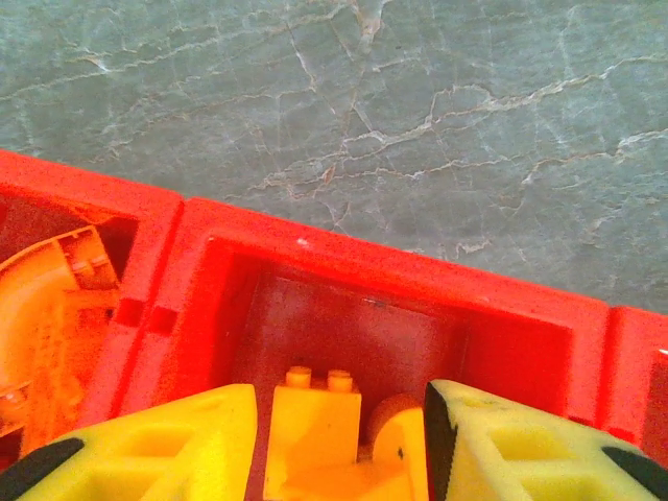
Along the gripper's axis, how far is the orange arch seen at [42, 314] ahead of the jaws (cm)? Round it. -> 5 cm
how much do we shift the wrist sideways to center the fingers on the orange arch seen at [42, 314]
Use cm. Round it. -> 11 cm left
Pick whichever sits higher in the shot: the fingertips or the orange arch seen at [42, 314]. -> The orange arch seen at [42, 314]
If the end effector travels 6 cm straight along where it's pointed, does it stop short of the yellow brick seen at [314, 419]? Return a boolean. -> False
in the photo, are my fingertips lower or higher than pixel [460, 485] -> Higher
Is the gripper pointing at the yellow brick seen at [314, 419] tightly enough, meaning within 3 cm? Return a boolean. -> False
